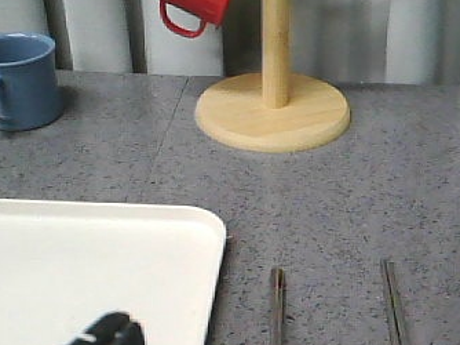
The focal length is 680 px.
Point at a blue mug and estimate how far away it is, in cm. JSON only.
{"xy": [11, 65], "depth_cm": 58.1}
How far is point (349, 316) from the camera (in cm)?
43.2
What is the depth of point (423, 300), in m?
0.447
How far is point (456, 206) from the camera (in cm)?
54.2
